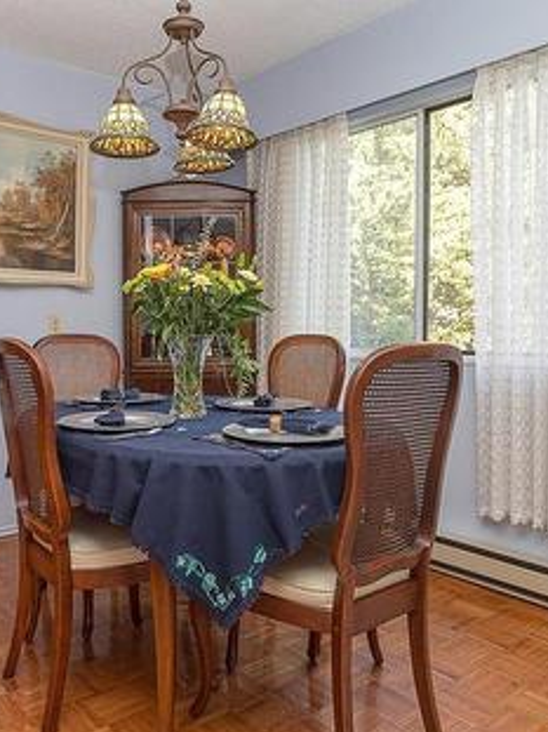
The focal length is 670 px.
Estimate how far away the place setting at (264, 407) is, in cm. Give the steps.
Edge pixels: (212, 405), (313, 405)
True size ≈ 34.8 cm
Size in pixels = 313 - 212 = 101 px
Depth = focal length × true size / size in pixels = 670 × 34.8 / 101 = 230.9 cm
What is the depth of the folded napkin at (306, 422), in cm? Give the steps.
Edge pixels: (284, 423), (335, 425)
True size ≈ 14.2 cm
Size in pixels = √((335 - 284)² + (425 - 423)²) = 51 px
Depth = focal length × true size / size in pixels = 670 × 14.2 / 51 = 186.5 cm
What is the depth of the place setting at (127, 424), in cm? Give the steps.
Edge pixels: (55, 423), (174, 423)
True size ≈ 33.5 cm
Size in pixels = 174 - 55 = 119 px
Depth = focal length × true size / size in pixels = 670 × 33.5 / 119 = 188.6 cm
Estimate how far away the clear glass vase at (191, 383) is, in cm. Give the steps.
Edge pixels: (190, 336), (184, 419)
True size ≈ 26.6 cm
Size in pixels = √((190 - 184)² + (419 - 336)²) = 83 px
Depth = focal length × true size / size in pixels = 670 × 26.6 / 83 = 214.7 cm
